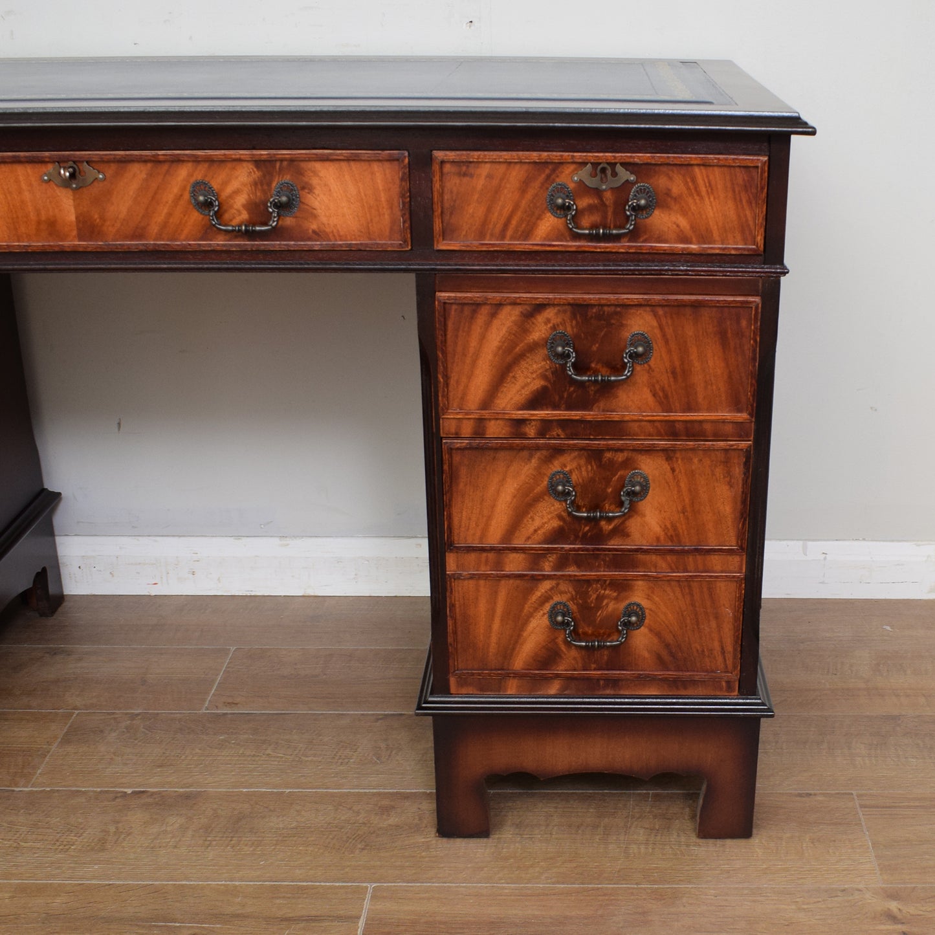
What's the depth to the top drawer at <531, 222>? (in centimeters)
174 centimeters

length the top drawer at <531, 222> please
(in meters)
0.33 meters

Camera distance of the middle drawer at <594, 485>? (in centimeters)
184 centimeters

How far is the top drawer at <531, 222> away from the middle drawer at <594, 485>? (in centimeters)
29 centimeters

